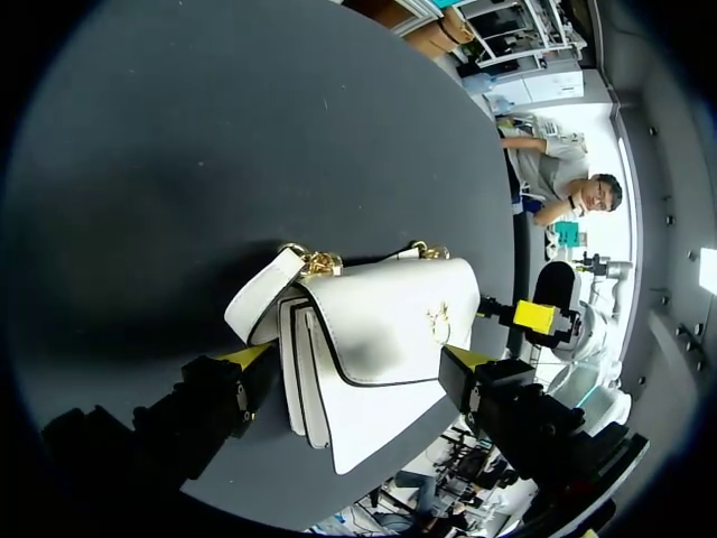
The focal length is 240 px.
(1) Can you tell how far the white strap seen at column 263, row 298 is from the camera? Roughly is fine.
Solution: 106mm
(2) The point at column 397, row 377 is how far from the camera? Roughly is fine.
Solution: 126mm
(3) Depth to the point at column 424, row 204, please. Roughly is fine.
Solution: 258mm
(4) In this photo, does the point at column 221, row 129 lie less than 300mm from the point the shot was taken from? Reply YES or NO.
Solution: YES
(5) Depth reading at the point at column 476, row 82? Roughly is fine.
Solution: 2228mm
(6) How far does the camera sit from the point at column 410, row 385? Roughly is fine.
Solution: 159mm
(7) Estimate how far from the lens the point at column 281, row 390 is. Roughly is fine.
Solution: 156mm
